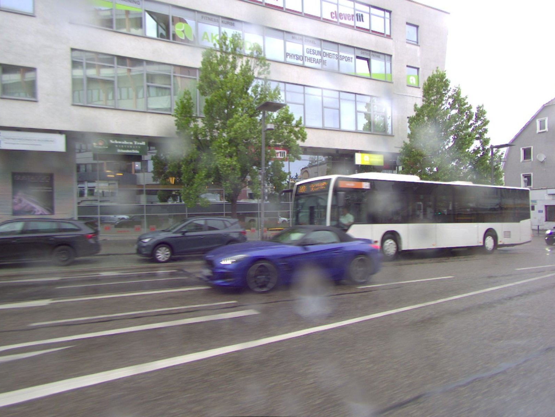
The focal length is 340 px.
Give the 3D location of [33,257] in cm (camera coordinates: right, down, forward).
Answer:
(-754, 145, 1015)

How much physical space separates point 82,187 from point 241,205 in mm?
10295

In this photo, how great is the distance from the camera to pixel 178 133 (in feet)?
60.8

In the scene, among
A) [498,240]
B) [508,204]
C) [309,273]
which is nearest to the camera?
[309,273]

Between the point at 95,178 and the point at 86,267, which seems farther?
the point at 95,178

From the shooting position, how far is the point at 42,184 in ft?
61.5

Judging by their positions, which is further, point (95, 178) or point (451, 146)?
point (451, 146)

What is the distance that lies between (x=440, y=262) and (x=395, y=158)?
2017 centimetres

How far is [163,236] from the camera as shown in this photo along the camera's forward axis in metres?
11.4

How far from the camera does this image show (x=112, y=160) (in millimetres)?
20833

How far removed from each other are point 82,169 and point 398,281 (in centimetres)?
2411

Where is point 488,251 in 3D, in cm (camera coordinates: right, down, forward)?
(870, 172, 1462)

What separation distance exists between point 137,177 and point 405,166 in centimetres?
2044

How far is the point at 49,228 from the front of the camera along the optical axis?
10308mm

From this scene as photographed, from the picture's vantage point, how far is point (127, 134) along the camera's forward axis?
66.1ft

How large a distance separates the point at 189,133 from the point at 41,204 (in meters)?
9.71

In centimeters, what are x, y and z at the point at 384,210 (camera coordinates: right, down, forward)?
(391, 8, 1275)

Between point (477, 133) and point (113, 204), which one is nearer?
point (113, 204)

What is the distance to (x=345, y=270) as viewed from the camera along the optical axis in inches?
303

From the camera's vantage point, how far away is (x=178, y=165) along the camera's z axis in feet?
63.0

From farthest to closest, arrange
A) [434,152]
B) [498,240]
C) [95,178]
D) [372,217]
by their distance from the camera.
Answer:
1. [434,152]
2. [95,178]
3. [498,240]
4. [372,217]

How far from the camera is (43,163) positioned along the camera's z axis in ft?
61.6

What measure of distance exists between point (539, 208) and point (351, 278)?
124ft
